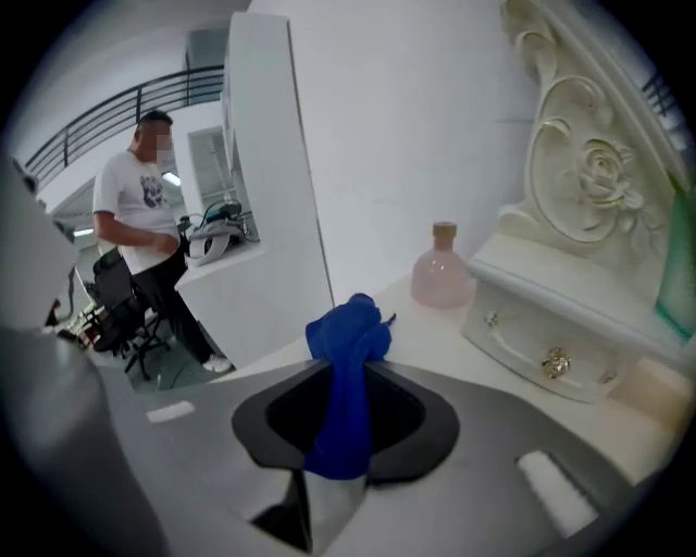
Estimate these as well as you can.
[INFO] the tabletop at (456,336) z distance from camera: 156 millimeters.
[INFO] which farther pixel (275,316) vs the blue cloth at (346,339): Pixel (275,316).
[INFO] closer: pixel (266,368) or pixel (359,227): Pixel (266,368).
